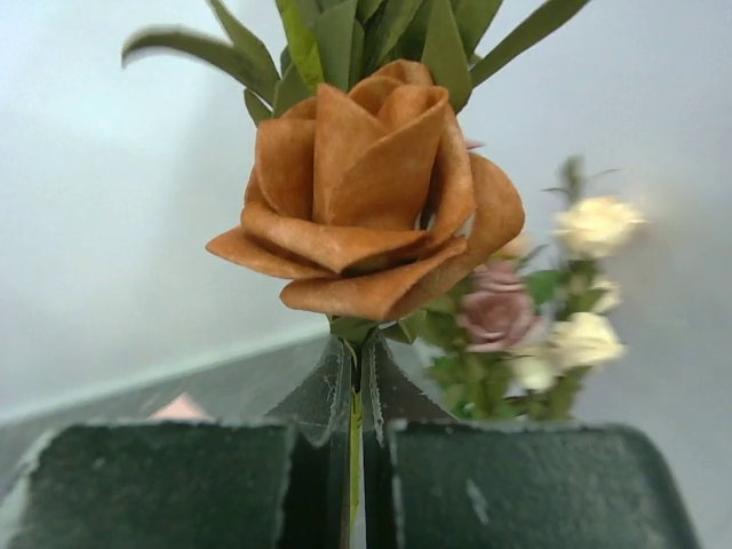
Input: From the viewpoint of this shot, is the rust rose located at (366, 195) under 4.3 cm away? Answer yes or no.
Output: No
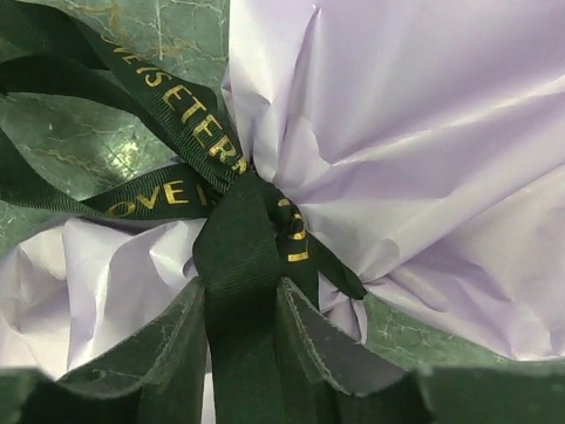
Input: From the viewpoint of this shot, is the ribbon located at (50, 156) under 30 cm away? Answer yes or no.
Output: Yes
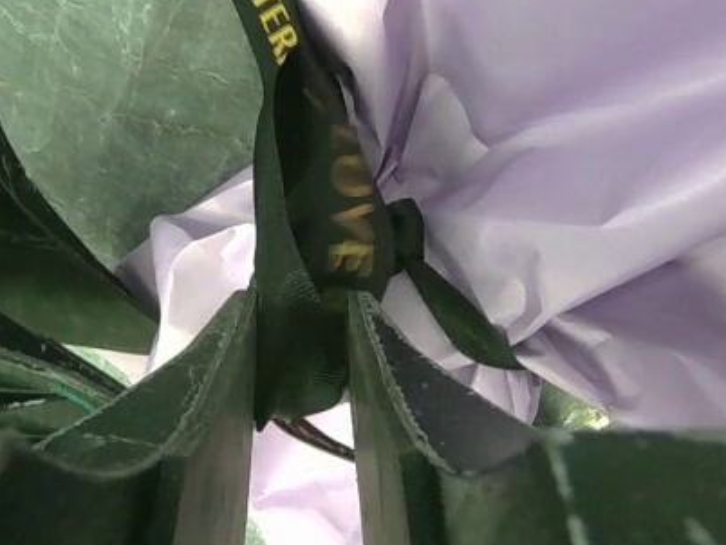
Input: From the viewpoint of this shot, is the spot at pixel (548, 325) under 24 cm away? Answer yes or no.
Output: Yes
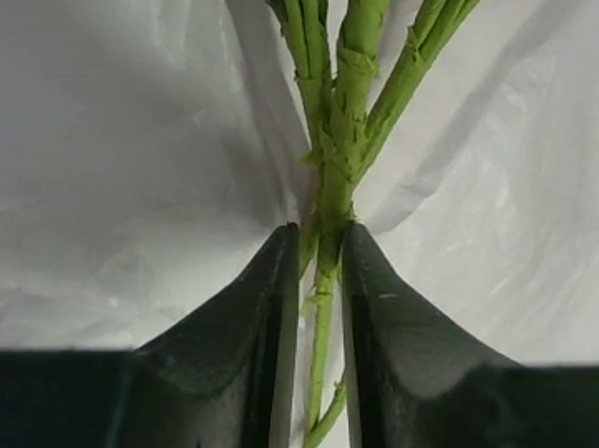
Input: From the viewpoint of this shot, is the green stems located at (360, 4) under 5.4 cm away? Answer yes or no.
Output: No
